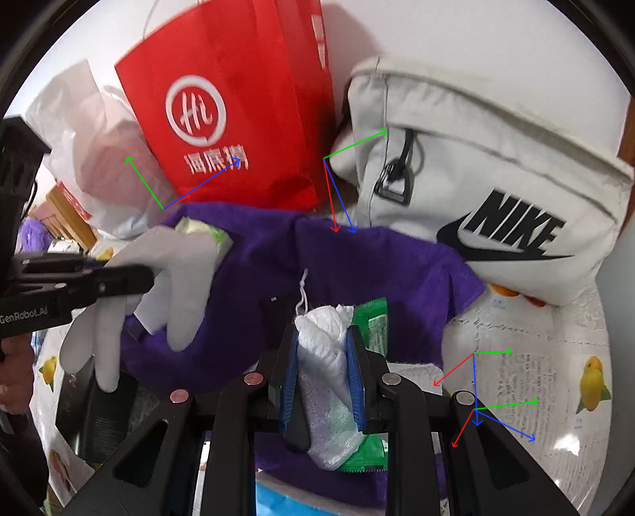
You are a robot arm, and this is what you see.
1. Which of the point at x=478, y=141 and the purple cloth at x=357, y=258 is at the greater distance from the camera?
purple cloth at x=357, y=258
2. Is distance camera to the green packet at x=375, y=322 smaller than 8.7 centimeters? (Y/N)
N
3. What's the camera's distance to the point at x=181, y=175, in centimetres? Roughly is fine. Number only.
27
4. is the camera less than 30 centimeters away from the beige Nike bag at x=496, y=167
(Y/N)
Y
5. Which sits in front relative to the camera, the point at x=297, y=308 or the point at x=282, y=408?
point at x=282, y=408
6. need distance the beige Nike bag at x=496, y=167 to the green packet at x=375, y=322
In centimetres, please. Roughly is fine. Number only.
15
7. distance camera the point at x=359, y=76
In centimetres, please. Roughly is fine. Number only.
16
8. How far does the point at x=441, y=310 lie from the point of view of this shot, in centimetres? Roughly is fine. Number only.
17
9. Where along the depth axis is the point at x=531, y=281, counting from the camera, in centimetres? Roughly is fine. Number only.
17
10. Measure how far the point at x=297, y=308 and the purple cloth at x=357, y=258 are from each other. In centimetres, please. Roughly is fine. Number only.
7
